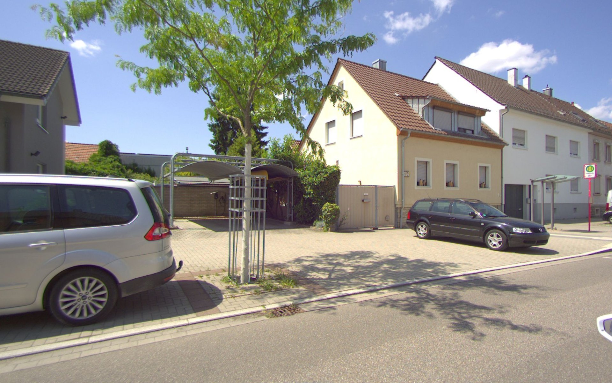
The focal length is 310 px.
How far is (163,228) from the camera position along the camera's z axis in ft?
14.3

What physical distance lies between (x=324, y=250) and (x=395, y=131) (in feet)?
31.1

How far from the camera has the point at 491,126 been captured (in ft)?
68.2

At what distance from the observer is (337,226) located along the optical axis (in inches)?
548

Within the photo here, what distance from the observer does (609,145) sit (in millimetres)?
30370

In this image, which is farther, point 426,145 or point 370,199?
point 426,145

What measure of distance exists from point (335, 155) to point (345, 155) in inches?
41.1

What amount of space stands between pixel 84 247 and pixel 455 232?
1026cm

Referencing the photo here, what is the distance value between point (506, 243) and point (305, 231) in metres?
6.77

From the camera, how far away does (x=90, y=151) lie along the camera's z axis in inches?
1442

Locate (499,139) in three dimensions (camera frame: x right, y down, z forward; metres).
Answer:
(12.19, -3.32, 20.01)

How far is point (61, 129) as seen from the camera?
19.7m

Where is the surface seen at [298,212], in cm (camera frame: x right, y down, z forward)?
(-50, 86, 1523)

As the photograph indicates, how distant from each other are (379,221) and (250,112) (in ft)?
36.8

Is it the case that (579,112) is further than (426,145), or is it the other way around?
(579,112)

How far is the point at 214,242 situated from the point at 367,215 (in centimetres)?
796

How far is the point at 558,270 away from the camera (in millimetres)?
6691

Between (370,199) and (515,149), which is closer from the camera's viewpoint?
(370,199)

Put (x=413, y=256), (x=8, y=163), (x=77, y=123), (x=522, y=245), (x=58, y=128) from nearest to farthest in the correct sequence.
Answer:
(x=413, y=256) < (x=522, y=245) < (x=8, y=163) < (x=58, y=128) < (x=77, y=123)

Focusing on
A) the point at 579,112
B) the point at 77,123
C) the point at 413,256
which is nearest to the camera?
the point at 413,256

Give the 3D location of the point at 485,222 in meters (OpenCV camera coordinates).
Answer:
(5.42, 0.84, 9.58)

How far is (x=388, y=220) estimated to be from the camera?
15.8 m

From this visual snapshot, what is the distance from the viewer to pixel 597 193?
2873cm
